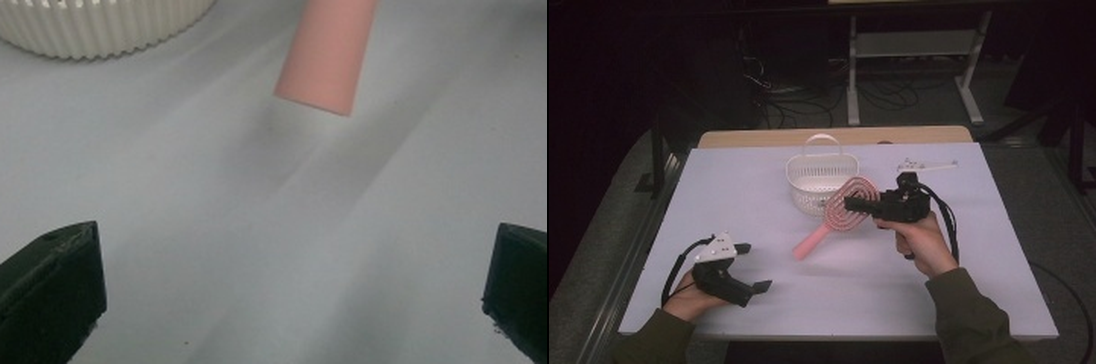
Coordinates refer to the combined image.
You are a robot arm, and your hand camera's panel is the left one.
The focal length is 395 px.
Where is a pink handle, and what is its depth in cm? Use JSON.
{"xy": [328, 47], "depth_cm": 14.9}
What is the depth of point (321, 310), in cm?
14.4
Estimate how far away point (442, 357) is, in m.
0.14
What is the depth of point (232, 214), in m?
0.17
